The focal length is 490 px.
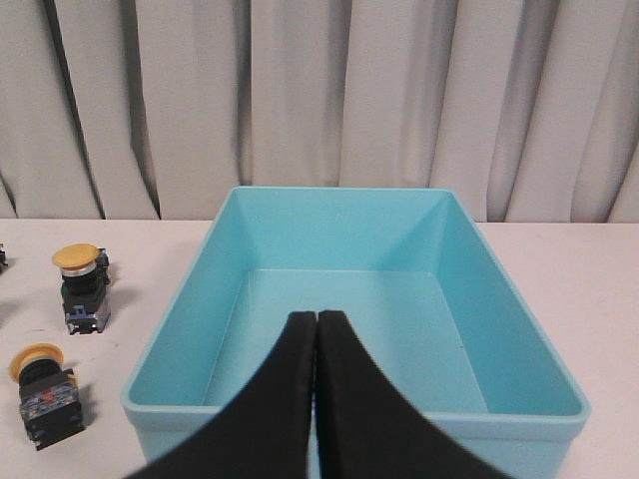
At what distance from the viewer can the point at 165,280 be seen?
556 millimetres

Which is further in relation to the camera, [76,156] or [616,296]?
[76,156]

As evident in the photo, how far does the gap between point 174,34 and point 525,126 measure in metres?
0.444

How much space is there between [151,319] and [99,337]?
49 mm

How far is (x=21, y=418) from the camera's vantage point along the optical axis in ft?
1.233

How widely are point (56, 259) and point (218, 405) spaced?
0.652 ft

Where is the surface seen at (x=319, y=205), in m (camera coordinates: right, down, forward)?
(0.004, -0.025, 0.531)

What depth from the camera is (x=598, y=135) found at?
2.071ft

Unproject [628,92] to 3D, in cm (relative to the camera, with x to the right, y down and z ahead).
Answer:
(38.1, -16.6, 60.5)

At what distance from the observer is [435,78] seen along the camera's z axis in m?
0.610

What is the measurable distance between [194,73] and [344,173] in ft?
0.734

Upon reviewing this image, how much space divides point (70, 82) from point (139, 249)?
0.221 m

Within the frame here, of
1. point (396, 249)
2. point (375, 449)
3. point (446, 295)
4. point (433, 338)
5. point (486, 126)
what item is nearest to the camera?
point (375, 449)

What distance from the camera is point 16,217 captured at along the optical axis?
0.700m

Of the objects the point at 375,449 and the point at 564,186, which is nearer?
the point at 375,449

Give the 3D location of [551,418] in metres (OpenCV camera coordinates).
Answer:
(0.118, 0.096, 0.249)

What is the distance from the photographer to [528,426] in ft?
0.818

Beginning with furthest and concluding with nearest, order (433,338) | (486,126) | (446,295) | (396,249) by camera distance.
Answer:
(486,126), (396,249), (446,295), (433,338)

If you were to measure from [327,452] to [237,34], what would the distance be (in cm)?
57.1

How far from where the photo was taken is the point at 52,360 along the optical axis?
391 mm

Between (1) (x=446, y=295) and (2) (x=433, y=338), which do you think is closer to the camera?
(2) (x=433, y=338)

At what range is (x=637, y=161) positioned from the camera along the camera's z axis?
641mm

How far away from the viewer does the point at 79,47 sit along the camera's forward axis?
0.560 m
